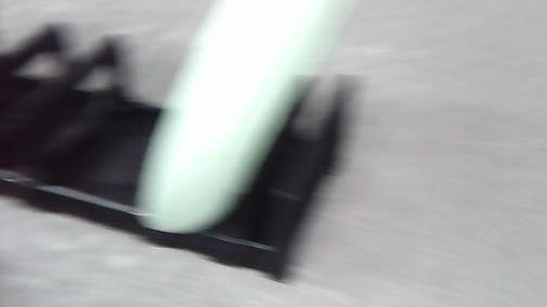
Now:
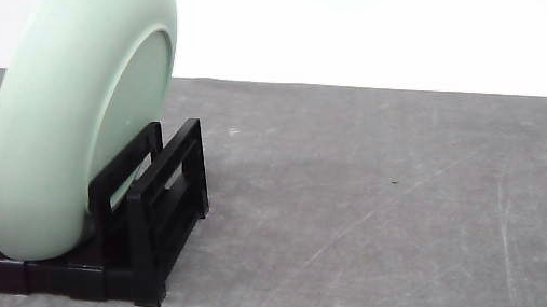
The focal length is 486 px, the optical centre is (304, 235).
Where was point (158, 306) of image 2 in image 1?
[286, 282]
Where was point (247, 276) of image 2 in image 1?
[375, 260]
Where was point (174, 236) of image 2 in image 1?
[306, 207]
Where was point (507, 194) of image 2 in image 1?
out of view
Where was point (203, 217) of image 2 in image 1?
[335, 175]
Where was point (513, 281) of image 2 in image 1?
out of view
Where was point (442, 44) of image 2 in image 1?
out of view
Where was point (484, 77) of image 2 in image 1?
out of view
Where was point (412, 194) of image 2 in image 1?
out of view
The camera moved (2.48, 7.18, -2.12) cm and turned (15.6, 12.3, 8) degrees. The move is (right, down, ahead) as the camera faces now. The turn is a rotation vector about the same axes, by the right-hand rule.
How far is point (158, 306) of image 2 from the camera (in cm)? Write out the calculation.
Match in image 1: (286, 282)
Lens distortion: small
Without the rotation = (286, 282) rotated by (-15.6, -12.3, -8) degrees = (191, 437)
Shift in y = 437 - 306 = 131 px
Pixels from centre = 437 - 235 = 202 px
Depth = (focal length * move down - pixels from centre * move ahead) / shift = (486 * 7.18 - 202 * (-2.12)) / 131 = (3489.48 - (-428.24)) / 131 = 3917.72 / 131 = 29.9 cm
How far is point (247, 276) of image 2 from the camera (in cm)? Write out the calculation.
Match in image 1: (375, 260)
Lens distortion: small
Without the rotation = (375, 260) rotated by (-15.6, -12.3, -8) degrees = (283, 394)
Shift in y = 394 - 276 = 118 px
Pixels from centre = 394 - 235 = 159 px
Depth = (focal length * move down - pixels from centre * move ahead) / shift = (486 * 7.18 - 159 * (-2.12)) / 118 = (3489.48 - (-337.08)) / 118 = 3826.56 / 118 = 32.4 cm
